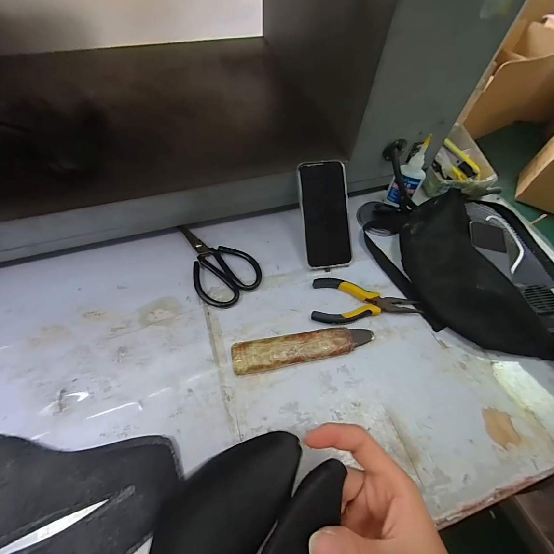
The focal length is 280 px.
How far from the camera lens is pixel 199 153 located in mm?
463

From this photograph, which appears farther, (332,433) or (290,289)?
(290,289)

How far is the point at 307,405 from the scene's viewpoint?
1.136ft

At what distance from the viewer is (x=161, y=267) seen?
0.44 metres

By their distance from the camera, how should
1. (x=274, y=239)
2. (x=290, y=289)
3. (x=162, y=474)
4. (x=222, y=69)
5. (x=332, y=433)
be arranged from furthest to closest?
(x=222, y=69), (x=274, y=239), (x=290, y=289), (x=162, y=474), (x=332, y=433)

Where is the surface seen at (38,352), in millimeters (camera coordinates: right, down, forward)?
(-309, 98, 366)

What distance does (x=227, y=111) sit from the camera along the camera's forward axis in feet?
1.71

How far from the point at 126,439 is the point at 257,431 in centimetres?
14.9

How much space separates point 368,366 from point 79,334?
1.280 feet

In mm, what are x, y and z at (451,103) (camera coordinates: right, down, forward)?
(270, -269, 436)

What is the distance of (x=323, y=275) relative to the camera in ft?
1.46

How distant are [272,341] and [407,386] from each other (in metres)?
0.18

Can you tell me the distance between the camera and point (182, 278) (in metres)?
0.43

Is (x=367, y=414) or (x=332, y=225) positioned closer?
(x=367, y=414)

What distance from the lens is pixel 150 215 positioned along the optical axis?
0.43m

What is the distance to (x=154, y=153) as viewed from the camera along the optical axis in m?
0.46

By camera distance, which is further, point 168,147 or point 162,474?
point 168,147

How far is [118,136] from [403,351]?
21.86 inches

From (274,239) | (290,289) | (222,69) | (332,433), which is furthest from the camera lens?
(222,69)

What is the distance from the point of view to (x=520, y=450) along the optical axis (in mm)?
327

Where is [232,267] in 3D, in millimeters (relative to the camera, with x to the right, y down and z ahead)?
(-71, -16, 447)

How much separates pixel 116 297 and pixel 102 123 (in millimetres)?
314

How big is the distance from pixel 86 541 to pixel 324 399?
27.0 centimetres
